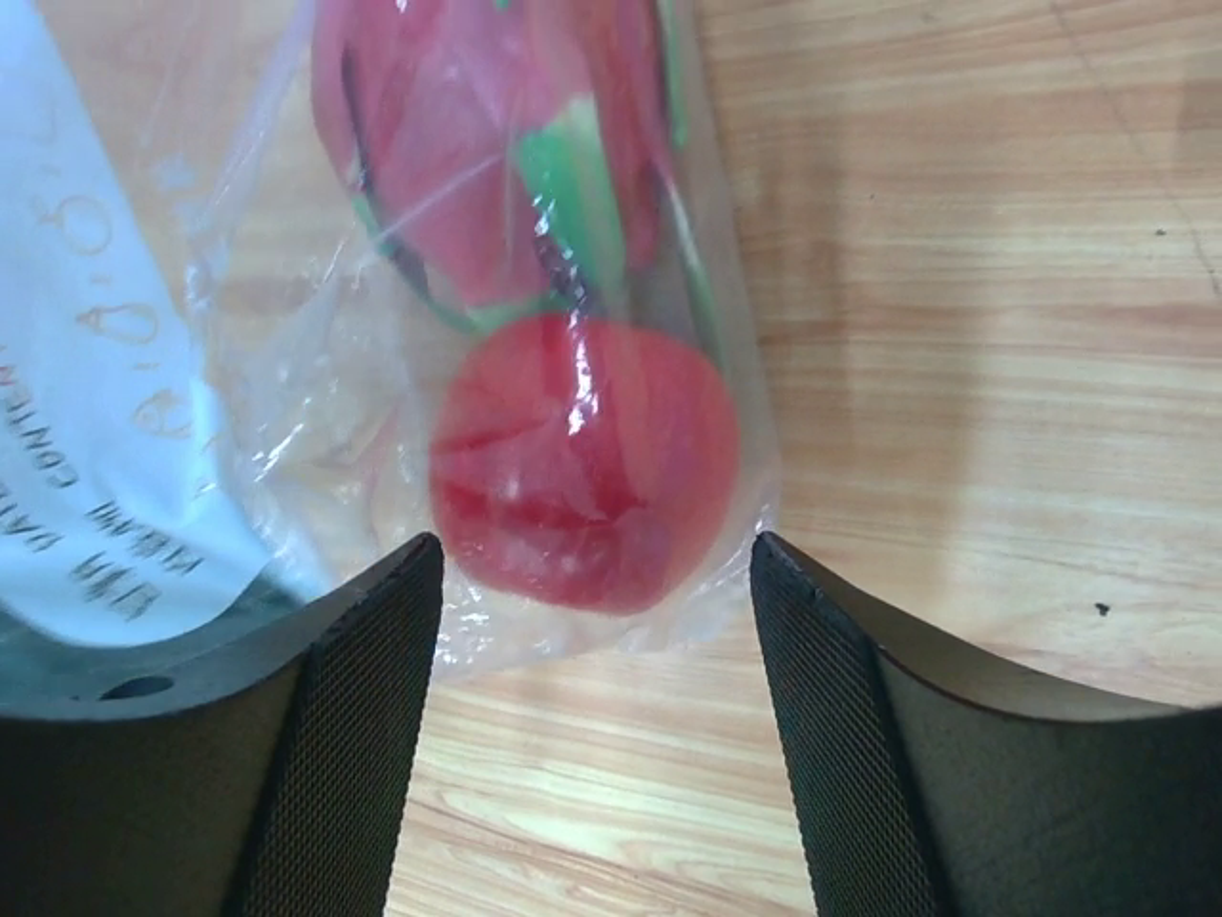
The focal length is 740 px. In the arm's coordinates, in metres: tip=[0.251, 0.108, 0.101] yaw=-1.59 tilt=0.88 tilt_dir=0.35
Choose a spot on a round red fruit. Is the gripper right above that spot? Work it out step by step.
Round red fruit: at (581, 459)
Where the gripper would land: (657, 530)
Error right in the picture ≈ -0.016 m
Error up in the picture ≈ 0.018 m
Picture right, in the arm's axes = (cos(yaw), sin(yaw)) = (cos(-1.59), sin(-1.59)) = (-0.019, -1.000)
Picture up, in the arm's axes = (-sin(yaw), cos(yaw)) = (1.000, -0.019)
Move = error right * picture right + error up * picture up = -0.016 * (-0.019, -1.000) + 0.018 * (1.000, -0.019) = (0.018, 0.016) m
Target = tip + move = (0.251, 0.108) + (0.018, 0.016) = (0.269, 0.124) m
Distance to move = sqrt(0.018^2 + 0.016^2) = 0.024 m
Lined up (within 0.02 m)? 0.024 >= 0.02, so no
